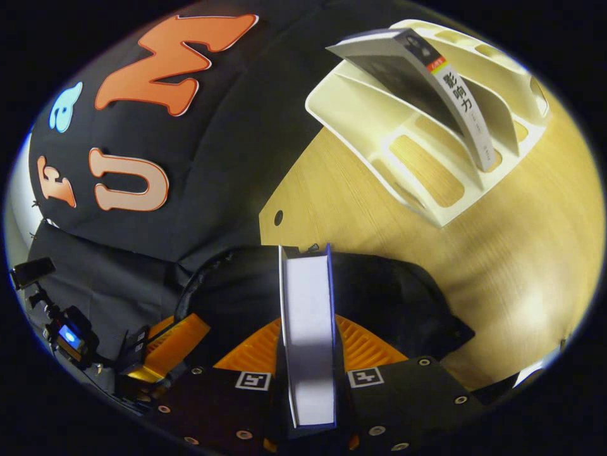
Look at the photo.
**Quick check: how far is the surface at (382,154) from the surface at (456,281)? Round it.**
27cm.

**How long would a straight line from the surface at (313,329) to the surface at (377,247) be? Round it.**
25cm.

**how far away is the surface at (184,197) from the camera in this shot
Round it.**
57cm.

**So how far away from us is the surface at (313,329) in this picture? Round it.**
11cm.

**Estimate how far from the lens the surface at (382,154) is. Round it.**
34cm.

**Along the viewing direction, how far away is the surface at (377,247)? Round it.**
33cm.

**What's the depth to the surface at (359,182)? Round it.**
39cm.

**Quick one: depth of the surface at (313,282)? Round it.**
12cm.

